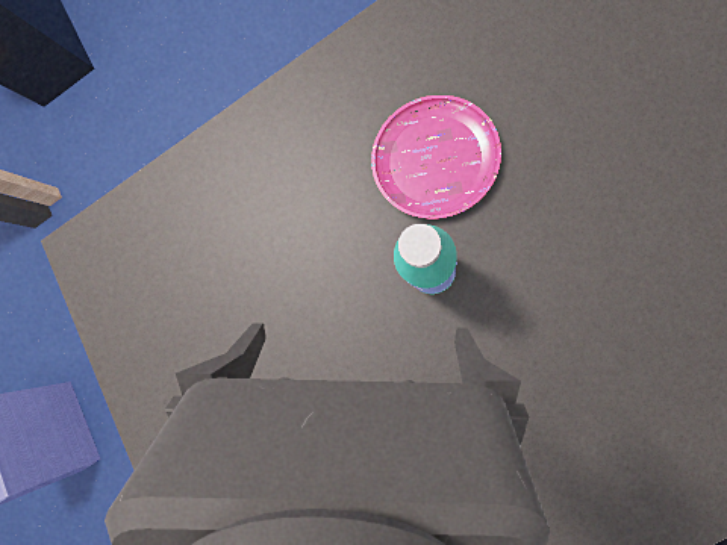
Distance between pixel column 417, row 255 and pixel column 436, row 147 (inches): 9
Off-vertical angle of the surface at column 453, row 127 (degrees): 89
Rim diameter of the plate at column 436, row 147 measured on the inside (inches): 5
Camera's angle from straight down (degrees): 15
